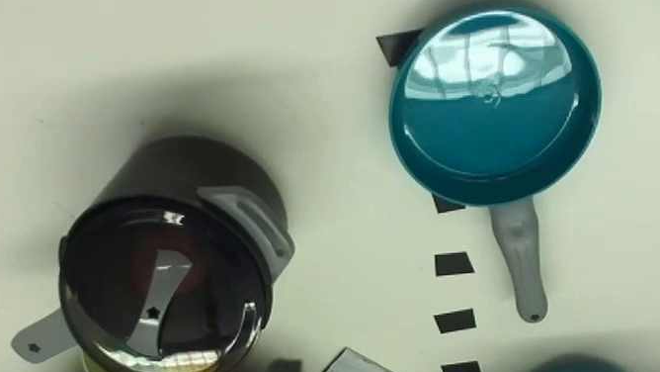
is the lid at (x=194, y=315) thinner than 90 mm across
Write 1 for yes and 0 for no. -> 0
From where this photo was taken, how far away is the lid at (x=194, y=315)? -> 408 mm from the camera.
Find the depth of the black pot at (x=194, y=167). -> Somewhere near 390 mm.
